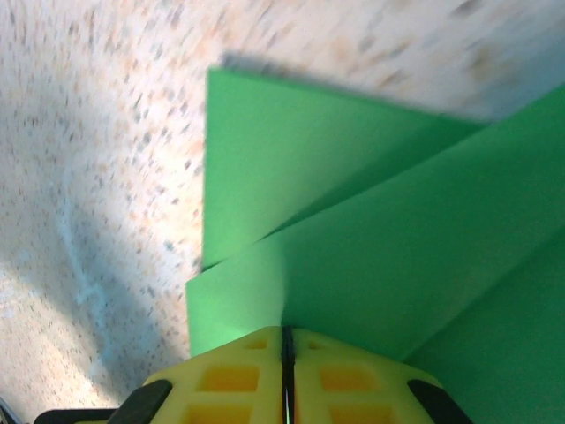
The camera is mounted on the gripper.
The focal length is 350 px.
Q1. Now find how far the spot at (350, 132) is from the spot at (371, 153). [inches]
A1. 0.2 in

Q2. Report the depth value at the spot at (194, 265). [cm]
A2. About 11.0 cm.

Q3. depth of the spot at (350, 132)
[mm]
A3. It's about 66 mm away.

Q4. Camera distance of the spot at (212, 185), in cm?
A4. It's 9.4 cm away.

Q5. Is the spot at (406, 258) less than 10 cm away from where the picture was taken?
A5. Yes

